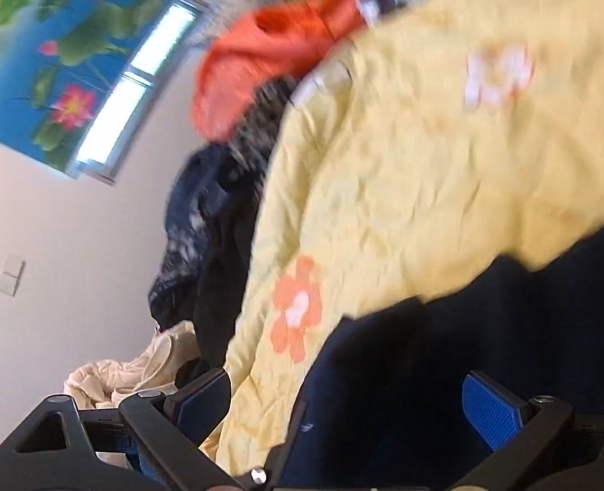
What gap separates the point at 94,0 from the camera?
1759mm

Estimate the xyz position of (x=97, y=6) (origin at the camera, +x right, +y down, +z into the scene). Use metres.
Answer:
(-1.120, -1.281, 1.766)

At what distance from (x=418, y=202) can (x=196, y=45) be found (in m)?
1.898

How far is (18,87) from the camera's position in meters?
1.607

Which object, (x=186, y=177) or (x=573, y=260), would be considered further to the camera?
(x=186, y=177)

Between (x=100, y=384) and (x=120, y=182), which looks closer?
(x=100, y=384)

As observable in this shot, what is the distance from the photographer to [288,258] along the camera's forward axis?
437mm

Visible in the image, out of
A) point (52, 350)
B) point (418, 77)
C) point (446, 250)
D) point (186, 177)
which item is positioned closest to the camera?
point (446, 250)

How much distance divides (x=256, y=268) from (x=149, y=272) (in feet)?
5.038

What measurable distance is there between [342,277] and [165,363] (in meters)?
0.383

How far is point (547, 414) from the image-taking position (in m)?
0.075

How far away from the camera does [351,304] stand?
11.90 inches

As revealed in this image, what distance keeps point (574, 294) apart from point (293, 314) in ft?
0.870

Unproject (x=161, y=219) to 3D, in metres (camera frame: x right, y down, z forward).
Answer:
(-0.663, -0.129, 1.891)

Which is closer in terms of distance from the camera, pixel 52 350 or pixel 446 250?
pixel 446 250

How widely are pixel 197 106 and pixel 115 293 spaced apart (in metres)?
1.198

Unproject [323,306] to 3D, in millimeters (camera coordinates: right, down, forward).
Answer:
(17, 50, 337)

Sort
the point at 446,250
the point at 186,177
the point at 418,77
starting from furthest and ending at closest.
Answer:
the point at 186,177 → the point at 418,77 → the point at 446,250

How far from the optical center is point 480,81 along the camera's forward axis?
25.3 cm

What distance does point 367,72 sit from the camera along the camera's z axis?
0.424m

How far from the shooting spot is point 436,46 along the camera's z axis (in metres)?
0.329

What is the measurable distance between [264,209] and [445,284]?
27.7 centimetres

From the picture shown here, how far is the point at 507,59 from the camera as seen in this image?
24.0cm
